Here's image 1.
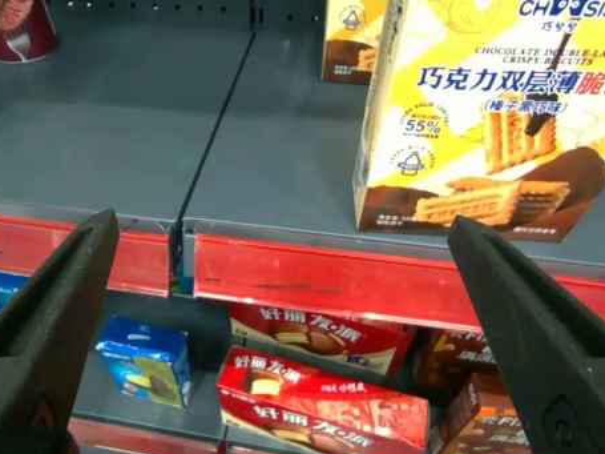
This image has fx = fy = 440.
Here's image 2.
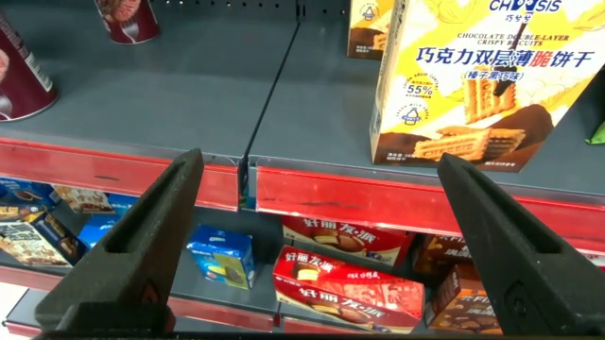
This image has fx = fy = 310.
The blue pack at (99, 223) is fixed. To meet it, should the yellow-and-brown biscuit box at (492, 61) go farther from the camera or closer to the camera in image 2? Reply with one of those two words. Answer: farther
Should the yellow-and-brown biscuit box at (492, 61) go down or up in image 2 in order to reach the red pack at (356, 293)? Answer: down
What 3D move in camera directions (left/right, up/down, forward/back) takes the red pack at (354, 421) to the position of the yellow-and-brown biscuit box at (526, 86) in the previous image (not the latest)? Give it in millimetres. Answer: right 4 mm, up 272 mm, back 306 mm
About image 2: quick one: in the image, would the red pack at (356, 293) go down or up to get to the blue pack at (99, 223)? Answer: up
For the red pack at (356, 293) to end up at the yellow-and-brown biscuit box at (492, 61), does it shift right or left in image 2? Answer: right
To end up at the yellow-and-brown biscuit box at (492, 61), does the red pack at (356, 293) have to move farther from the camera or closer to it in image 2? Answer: closer
